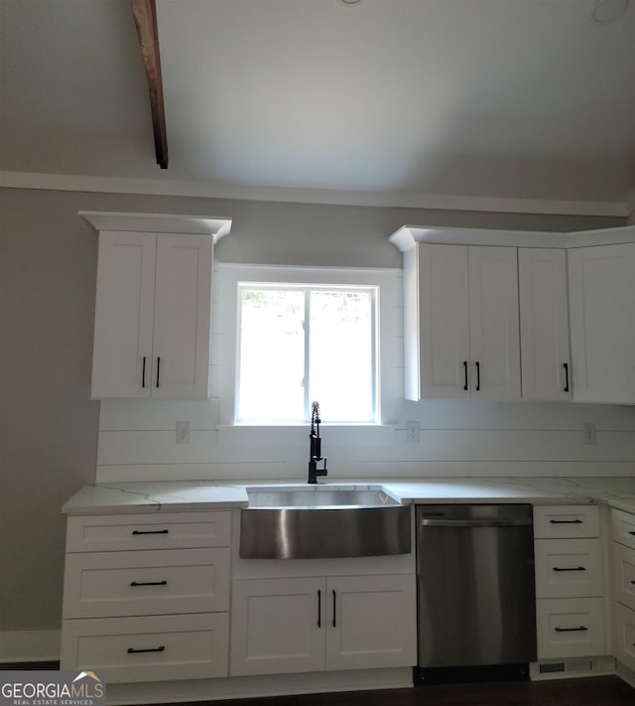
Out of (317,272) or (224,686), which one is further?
(317,272)

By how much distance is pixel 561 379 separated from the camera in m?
2.81

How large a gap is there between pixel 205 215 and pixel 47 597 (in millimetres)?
2362

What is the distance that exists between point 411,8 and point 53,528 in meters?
3.27

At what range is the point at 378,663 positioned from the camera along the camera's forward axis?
7.49 feet

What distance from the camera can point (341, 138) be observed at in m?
2.75

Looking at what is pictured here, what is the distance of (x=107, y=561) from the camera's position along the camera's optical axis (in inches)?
85.4

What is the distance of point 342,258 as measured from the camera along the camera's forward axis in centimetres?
305

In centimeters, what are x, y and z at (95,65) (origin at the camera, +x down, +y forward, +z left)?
(-145, 238, 112)

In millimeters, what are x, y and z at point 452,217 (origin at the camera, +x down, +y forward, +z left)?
(-896, 3137, -900)

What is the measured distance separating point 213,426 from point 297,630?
118 centimetres

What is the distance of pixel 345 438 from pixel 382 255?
47.2 inches

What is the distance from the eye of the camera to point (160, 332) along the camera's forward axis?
2.57 meters

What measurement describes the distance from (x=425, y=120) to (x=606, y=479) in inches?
98.1

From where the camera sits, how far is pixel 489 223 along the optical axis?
10.4 feet

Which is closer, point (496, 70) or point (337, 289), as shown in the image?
point (496, 70)

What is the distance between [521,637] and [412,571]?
650mm

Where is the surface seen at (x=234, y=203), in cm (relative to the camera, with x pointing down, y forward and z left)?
(-95, 298, 52)

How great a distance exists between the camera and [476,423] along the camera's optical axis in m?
3.05

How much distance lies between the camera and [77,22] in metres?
2.24

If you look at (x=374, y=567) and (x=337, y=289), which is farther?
(x=337, y=289)
